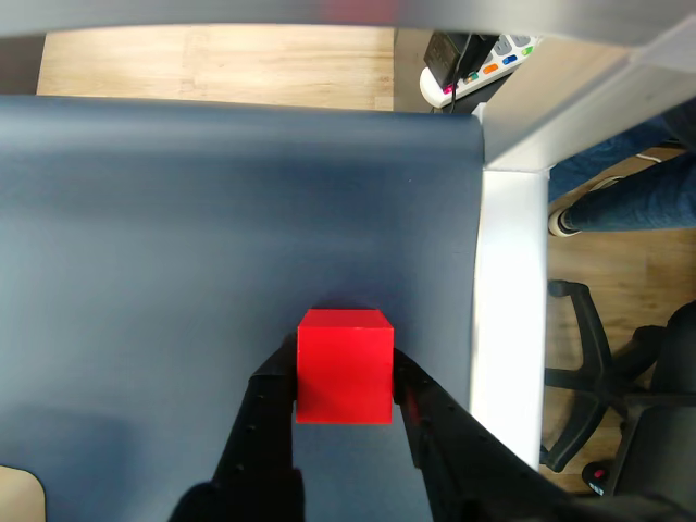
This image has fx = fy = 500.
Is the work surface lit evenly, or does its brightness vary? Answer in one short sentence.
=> Its brightness varies, with soft darker shadows across parts of it.
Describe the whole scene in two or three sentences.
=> A black two-fingered gripper holds a red cube above a dark blue-grey surface edged by a pale frame. Beyond the frame, a person's legs in blue jeans and the base of a black office chair can be seen on a wood-look floor. A white power strip with coloured switches is near the top, with something black plugged into it.
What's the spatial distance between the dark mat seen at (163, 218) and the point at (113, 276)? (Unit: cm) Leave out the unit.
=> 3
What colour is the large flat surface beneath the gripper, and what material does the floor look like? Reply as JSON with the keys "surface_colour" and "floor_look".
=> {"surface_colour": "dark blue-grey", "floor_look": "light wood"}
